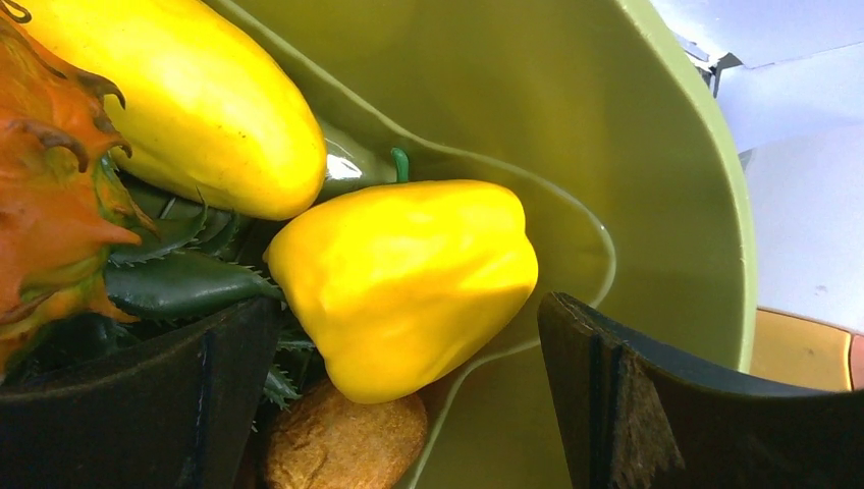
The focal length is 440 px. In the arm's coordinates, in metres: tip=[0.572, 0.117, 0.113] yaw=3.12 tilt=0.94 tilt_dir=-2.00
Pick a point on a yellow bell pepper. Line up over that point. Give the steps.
Yellow bell pepper: at (403, 262)
Where the gripper would land: (408, 299)
Offset right in the image ≈ -0.008 m
Offset up in the image ≈ 0.014 m
Image right, in the arm's axes = (cos(yaw), sin(yaw)) = (cos(3.12), sin(3.12)) = (-1.000, 0.022)
Image up, in the arm's axes = (-sin(yaw), cos(yaw)) = (-0.022, -1.000)
Move = offset right × image right + offset up × image up = -0.008 × (-1.000, 0.022) + 0.014 × (-0.022, -1.000) = (0.008, -0.014) m
Goal = tip + move = (0.572, 0.117) + (0.008, -0.014) = (0.580, 0.103) m
Length of the move = √(0.008² + (-0.014)²) = 0.016 m
Already lined up (within 0.02 m)? 0.016 < 0.02, so yes
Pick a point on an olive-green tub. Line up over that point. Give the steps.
Olive-green tub: at (541, 96)
Where the gripper would land: (408, 299)
Offset right in the image ≈ 0.028 m
Offset up in the image ≈ 0.063 m
Image right, in the arm's axes = (cos(yaw), sin(yaw)) = (cos(3.12), sin(3.12)) = (-1.000, 0.022)
Image up, in the arm's axes = (-sin(yaw), cos(yaw)) = (-0.022, -1.000)
Move = offset right × image right + offset up × image up = 0.028 × (-1.000, 0.022) + 0.063 × (-0.022, -1.000) = (-0.029, -0.062) m
Goal = tip + move = (0.572, 0.117) + (-0.029, -0.062) = (0.543, 0.055) m
Length of the move = √((-0.029)² + (-0.062)²) = 0.068 m
Already lined up (within 0.02 m)? 0.068 ≥ 0.02, so no
